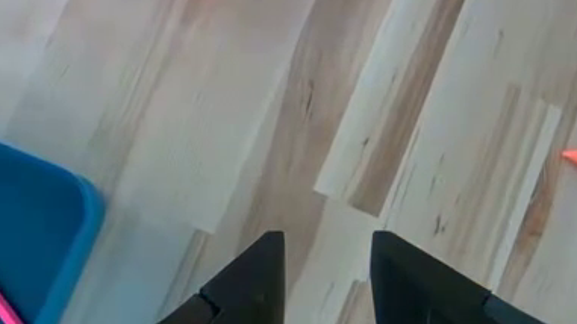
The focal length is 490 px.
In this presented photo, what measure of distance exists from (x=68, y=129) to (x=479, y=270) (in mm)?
264

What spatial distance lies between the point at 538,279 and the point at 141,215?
0.251m

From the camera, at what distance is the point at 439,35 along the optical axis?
1.031ft

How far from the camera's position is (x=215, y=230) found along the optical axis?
292 millimetres

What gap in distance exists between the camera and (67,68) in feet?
0.952

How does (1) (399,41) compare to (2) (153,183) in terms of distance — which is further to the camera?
(1) (399,41)

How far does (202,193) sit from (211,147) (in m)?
0.028

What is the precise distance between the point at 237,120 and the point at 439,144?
0.128 metres

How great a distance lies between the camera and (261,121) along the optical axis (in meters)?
0.299

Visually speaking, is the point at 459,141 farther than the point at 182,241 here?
Yes

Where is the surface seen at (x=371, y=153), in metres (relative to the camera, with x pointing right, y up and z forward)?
(0.052, 0.005, 0.305)

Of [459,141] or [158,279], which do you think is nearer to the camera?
[158,279]

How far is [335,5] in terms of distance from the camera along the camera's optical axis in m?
0.309

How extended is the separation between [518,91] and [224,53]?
7.47 inches

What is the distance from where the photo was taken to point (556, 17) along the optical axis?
1.061ft

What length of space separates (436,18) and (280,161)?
0.136 metres

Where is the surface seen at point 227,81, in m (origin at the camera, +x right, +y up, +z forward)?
(-0.037, 0.049, 0.299)

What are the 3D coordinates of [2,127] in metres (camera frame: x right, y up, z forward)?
(-0.166, 0.020, 0.284)

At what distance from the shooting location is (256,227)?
29.5cm

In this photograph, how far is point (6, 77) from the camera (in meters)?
0.287

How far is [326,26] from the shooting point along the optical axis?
12.11 inches
